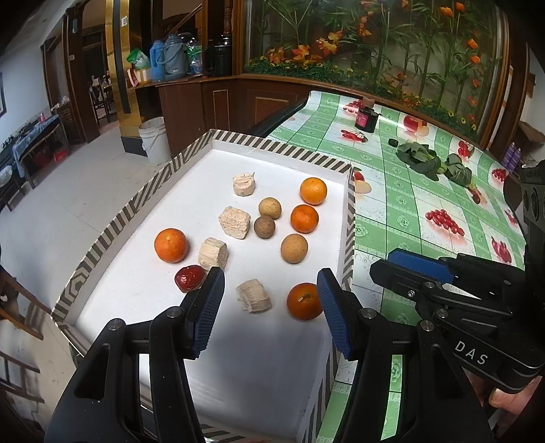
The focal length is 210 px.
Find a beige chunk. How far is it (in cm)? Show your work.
Position in the image: (254, 295)
Endpoints: (245, 281), (260, 312)
Apparent size = sqrt((260 - 245)**2 + (312 - 281)**2) = 34 px
Physical size ~ 2.7 cm
Depth = focal length * physical size / apparent size = 210 * 2.7 / 34 = 16.7 cm
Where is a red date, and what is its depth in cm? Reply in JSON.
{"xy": [189, 278], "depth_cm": 16.1}
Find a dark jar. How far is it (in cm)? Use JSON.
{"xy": [365, 119], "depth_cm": 45.6}
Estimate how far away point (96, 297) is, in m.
0.142
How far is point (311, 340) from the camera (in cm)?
15.0
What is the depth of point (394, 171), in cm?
34.9
